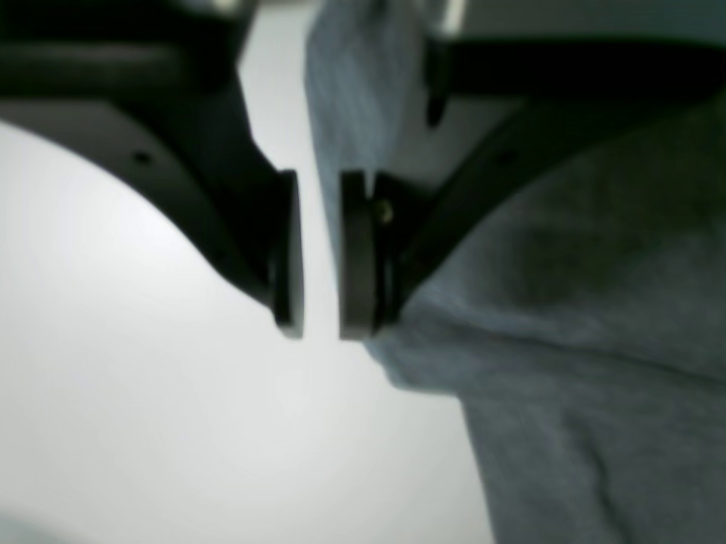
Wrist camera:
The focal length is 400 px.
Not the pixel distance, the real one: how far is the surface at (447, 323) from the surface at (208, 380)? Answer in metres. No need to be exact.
0.12 m
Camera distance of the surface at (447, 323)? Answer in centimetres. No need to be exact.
19 cm
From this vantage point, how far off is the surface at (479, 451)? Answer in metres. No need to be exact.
0.19 m
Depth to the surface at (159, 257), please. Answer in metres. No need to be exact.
0.20 m
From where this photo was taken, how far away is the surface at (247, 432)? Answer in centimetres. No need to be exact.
21 cm
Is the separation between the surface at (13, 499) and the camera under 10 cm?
no
